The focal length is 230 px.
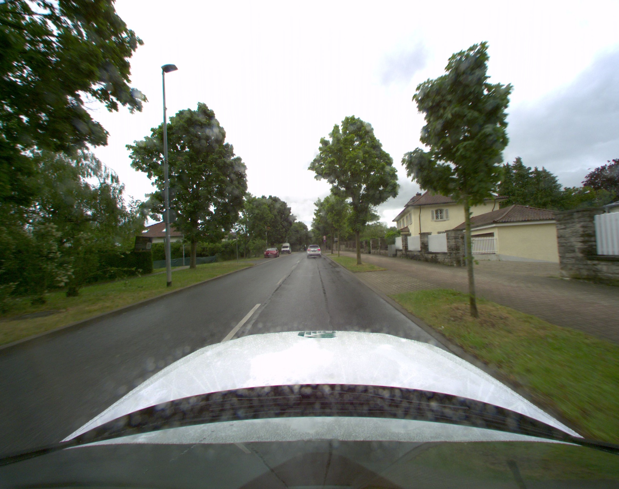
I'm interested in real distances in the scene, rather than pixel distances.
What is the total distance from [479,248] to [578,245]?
15802 mm

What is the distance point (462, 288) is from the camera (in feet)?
20.9

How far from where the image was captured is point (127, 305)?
18.8 feet

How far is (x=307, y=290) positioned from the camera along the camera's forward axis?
7.45 m

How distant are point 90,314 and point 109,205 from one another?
40.7 ft

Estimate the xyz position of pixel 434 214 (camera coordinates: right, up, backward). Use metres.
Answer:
(16.57, 3.85, -31.87)

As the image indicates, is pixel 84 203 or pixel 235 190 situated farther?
pixel 235 190

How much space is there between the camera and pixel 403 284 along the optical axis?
25.0 ft

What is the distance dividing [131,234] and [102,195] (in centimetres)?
312

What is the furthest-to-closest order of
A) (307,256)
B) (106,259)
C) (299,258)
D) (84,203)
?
(307,256)
(299,258)
(106,259)
(84,203)

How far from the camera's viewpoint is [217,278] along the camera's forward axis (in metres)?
10.9

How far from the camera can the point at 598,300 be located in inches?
180

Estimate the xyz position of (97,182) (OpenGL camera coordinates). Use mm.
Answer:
(-12709, 3515, -13620)

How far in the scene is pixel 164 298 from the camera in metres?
6.69

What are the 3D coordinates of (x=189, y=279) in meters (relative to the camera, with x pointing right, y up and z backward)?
(-5.58, -1.60, -10.41)

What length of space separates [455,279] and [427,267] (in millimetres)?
3883

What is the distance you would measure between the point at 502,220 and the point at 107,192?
2945cm

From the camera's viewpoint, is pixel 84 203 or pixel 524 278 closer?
pixel 524 278

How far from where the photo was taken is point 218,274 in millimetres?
11743

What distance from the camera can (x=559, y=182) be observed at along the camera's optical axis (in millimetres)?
42257

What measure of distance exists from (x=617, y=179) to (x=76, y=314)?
7315cm

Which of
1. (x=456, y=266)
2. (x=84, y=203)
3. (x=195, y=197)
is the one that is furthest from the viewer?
(x=195, y=197)
